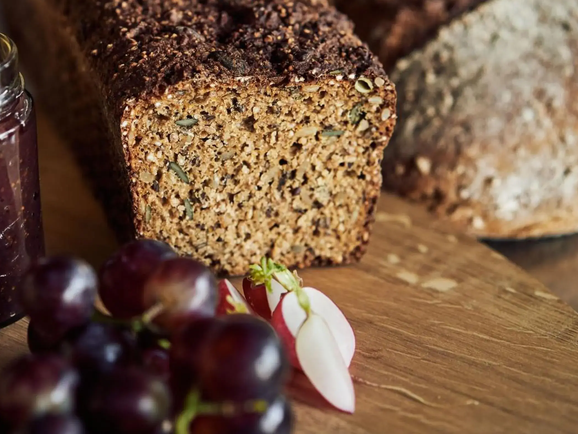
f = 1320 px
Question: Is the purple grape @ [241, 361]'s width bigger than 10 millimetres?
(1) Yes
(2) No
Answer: 1

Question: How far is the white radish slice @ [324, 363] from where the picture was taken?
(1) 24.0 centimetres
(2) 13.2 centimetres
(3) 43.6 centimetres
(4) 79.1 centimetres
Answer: 3

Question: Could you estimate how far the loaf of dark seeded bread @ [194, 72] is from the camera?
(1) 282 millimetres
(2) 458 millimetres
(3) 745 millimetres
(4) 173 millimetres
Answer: 2

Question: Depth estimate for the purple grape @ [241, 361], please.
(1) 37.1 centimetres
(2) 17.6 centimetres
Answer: 1

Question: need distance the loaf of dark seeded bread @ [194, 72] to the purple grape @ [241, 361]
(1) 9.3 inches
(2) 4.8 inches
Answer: 2

